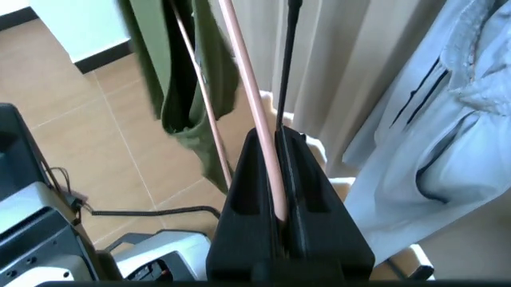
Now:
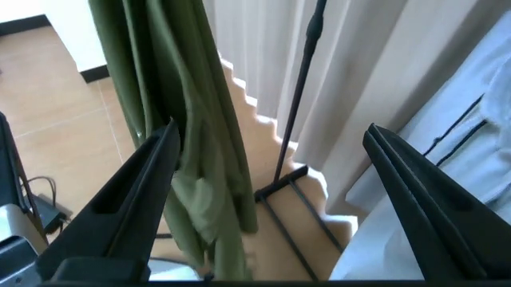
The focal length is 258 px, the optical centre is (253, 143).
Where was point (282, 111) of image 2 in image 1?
[276, 82]
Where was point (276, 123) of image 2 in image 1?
[272, 95]
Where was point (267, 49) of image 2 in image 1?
[255, 21]
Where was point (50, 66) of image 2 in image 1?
[44, 60]
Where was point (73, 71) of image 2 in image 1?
[67, 63]
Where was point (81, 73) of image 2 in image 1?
[75, 64]
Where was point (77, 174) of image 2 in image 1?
[86, 163]
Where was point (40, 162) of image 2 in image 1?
[51, 153]
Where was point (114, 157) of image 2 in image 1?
[119, 143]
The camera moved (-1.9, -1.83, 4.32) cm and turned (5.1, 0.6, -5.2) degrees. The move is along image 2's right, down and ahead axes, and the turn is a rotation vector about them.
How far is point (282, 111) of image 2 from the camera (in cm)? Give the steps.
Same point in image 1: (276, 82)
Lens distortion: small
With the camera's turn undone = (276, 82) rotated by (-5.1, -0.6, 5.2) degrees = (277, 108)
Shift in x = 277 − 282 = -5 px, too small to triangulate
Depth by eye ≈ 124.9 cm
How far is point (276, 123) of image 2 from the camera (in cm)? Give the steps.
Same point in image 1: (272, 95)
Lens distortion: small
With the camera's turn undone = (272, 95) rotated by (-5.1, -0.6, 5.2) degrees = (272, 120)
Shift in x = 272 − 276 = -4 px, too small to triangulate
Depth by eye ≈ 137.0 cm
